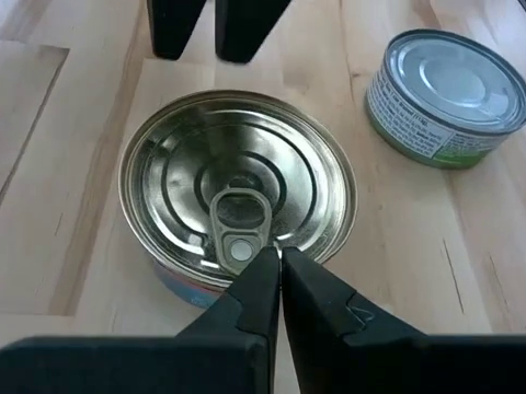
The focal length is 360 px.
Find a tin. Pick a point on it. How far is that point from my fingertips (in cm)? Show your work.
Where the fingertips would meet: at (280, 262), depth ≈ 11.0 cm
Tin: at (449, 103), depth ≈ 17.5 cm
Ahead = object depth − fingertip depth = 17.5 − 11.0 = 6.5 cm
Right of the fingertips ≈ 9.0 cm
Down from the fingertips ≈ -6.7 cm
Distance = √(ahead² + right² + down²) = √(6.5² + 9.0² + (-6.7)²) = 13.0 cm
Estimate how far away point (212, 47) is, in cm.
21.7
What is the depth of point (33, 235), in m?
0.144
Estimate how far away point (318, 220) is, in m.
0.126
